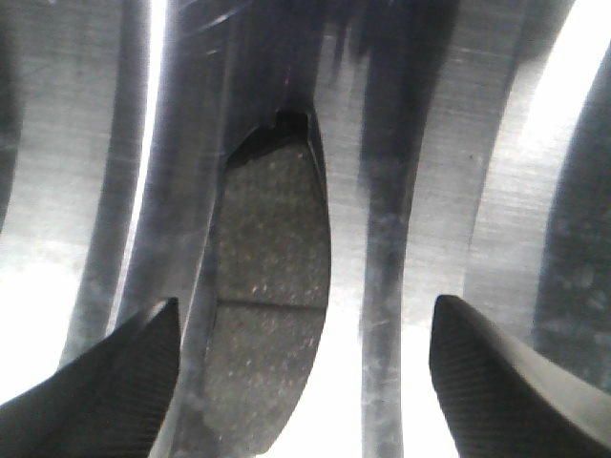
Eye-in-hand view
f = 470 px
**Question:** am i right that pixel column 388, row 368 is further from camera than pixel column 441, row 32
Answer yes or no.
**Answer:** yes

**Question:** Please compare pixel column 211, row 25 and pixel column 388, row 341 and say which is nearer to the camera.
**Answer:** pixel column 211, row 25

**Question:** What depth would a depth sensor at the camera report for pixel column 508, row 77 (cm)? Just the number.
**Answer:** 15.0

